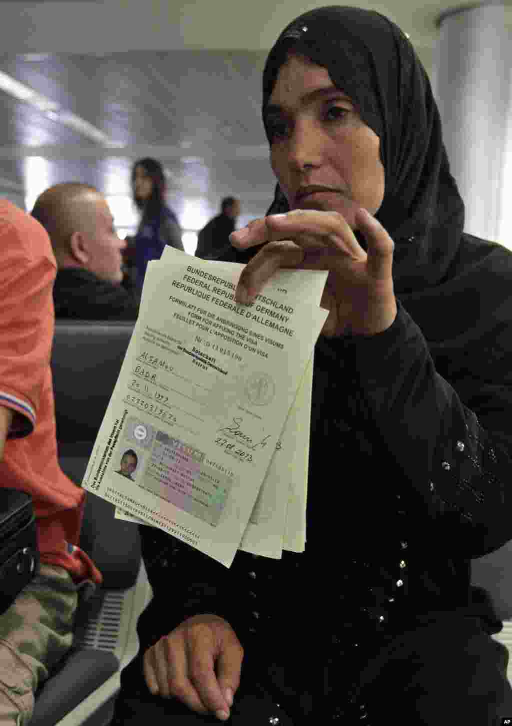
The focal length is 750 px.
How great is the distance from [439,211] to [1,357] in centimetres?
64

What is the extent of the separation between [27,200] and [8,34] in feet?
42.9

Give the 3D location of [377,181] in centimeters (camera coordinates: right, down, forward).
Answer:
(15, -22, 90)

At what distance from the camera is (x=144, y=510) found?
76 centimetres

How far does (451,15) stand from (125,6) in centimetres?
238

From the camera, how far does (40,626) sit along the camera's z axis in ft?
3.63

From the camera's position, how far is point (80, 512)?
129 cm

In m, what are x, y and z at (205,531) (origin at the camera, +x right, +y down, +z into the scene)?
(-0.05, 0.17, 0.75)

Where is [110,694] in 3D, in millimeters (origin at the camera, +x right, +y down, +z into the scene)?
(-234, 534, 1210)

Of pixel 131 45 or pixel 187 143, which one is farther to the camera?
pixel 187 143

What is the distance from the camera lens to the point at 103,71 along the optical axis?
8.34 metres

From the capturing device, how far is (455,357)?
35.8 inches

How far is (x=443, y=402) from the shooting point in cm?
78

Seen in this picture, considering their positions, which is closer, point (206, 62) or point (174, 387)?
point (174, 387)

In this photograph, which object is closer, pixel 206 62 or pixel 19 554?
pixel 19 554

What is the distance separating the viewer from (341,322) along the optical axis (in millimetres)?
782

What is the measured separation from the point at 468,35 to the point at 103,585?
14.7 feet

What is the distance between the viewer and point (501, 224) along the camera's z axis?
5180 mm

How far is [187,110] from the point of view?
1011cm

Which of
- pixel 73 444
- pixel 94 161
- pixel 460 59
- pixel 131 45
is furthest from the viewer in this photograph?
pixel 94 161

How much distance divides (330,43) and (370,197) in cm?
19

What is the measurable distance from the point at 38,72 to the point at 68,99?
4.52 ft

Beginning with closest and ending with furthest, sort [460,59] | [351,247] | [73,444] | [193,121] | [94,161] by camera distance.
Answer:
1. [351,247]
2. [73,444]
3. [460,59]
4. [193,121]
5. [94,161]
